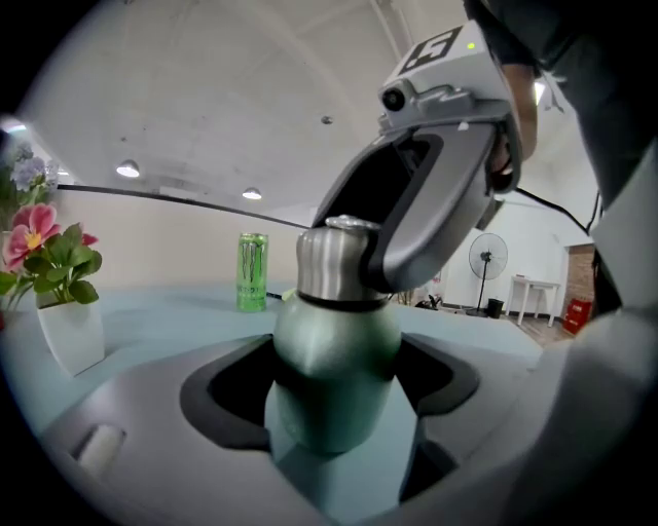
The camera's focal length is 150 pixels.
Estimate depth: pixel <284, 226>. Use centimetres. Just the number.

70.0

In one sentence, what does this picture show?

Two gray gripper devices are at a green metal-topped bottle on a light blue table, with a green can and a potted flower nearby.

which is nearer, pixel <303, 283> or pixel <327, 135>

pixel <303, 283>

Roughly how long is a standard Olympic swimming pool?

A standard Olympic swimming pool is 50 metres long.

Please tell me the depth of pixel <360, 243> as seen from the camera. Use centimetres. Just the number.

7.6

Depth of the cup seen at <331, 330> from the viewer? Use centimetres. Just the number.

7.4

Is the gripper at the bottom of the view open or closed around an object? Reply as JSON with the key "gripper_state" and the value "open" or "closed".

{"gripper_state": "closed"}

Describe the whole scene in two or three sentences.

A gray gripper is positioned around a green bottle with a metallic top on a light blue table, while a second gray gripper device reaches in from above at the bottle's top. A bright green can and a white pot with pink flowers also stand on the table. Behind them is a white-walled room with ceiling lights, a standing fan and a small white table.

